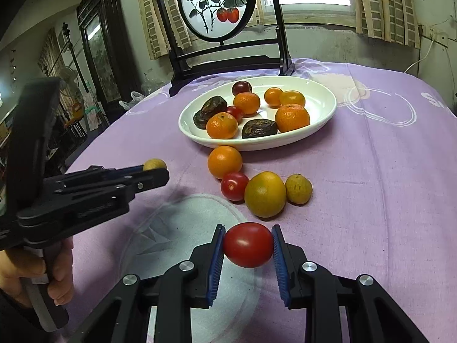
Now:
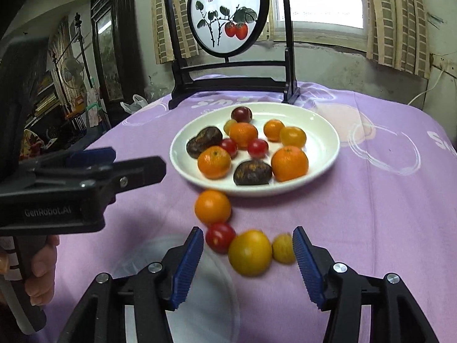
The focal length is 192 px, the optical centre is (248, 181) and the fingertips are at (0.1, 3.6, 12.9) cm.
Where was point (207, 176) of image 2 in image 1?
[217, 138]
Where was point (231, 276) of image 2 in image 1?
[248, 220]
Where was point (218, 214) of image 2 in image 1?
[231, 164]
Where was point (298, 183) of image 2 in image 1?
[302, 132]
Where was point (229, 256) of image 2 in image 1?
[245, 200]
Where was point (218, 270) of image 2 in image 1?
[235, 217]
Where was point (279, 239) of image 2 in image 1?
[291, 177]
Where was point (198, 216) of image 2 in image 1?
[212, 171]
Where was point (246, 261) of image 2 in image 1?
[262, 200]
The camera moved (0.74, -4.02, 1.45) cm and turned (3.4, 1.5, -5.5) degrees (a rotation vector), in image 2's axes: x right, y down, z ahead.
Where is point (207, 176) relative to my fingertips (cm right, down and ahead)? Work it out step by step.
In image 1: (217, 138)
Lens distortion: small
Corrected for the turn = (217, 138) rotated by (-3.4, -1.5, 5.5) degrees = (216, 147)
Disparity in y = 147 - 176 = -29 px
Pixels from centre = 147 - 181 = -34 px
Depth = (focal length * move down - pixels from centre * move ahead) / disparity = (192 * (-4.02) - (-34) * 1.45) / (-29) = (-771.84 - (-49.3)) / (-29) = -722.54 / (-29) = 24.9 cm
Right of the camera = (x - centre x) * depth / focal length = (207 - 248) * 24.9 / 192 = -5.3 cm
Down from the camera = (y - centre y) * depth / focal length = (176 - 181) * 24.9 / 192 = -0.6 cm
From the fingertips = (right, down, depth) - fingertips = (-5.3, -0.6, 24.9) - (0.1, 3.6, 12.9) = (-5.4, -4.2, 12.0) cm
Would closing now pinch that exact spot? no
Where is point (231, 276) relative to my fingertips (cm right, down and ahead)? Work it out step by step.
In image 1: (248, 220)
Lens distortion: too large to triangulate
Depth by eye ≈ 16.2 cm
Right of the camera ≈ -1.6 cm
Down from the camera ≈ 8.8 cm
From the fingertips = (right, down, depth) - fingertips = (-1.6, 8.8, 16.2) - (0.1, 3.6, 12.9) = (-1.7, 5.2, 3.3) cm
Would closing now pinch that exact spot? no
